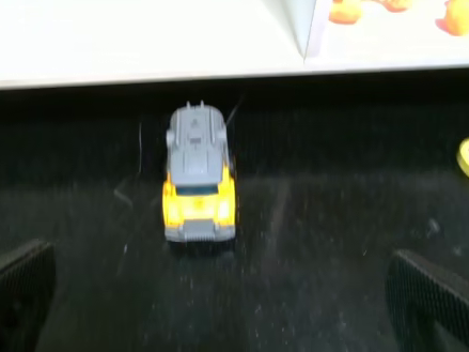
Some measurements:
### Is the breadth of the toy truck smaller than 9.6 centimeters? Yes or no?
Yes

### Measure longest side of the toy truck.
About 11.2 centimeters

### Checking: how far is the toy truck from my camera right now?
About 26.2 centimeters

